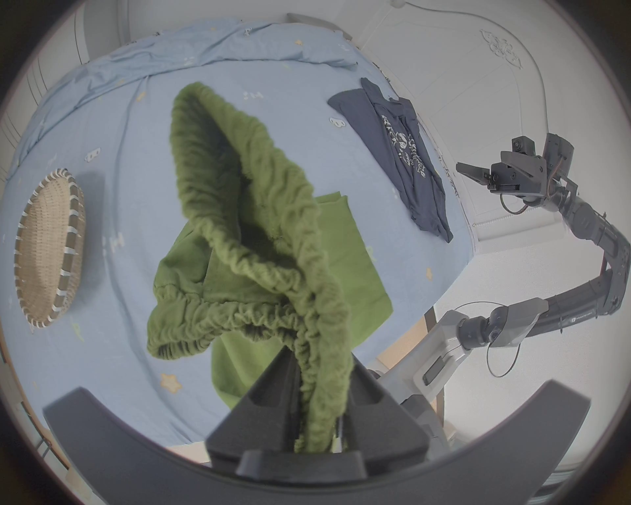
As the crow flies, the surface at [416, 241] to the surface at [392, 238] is 3.8 inches.
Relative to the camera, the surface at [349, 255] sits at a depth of 12.5 inches.
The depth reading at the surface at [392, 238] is 15.1 inches.
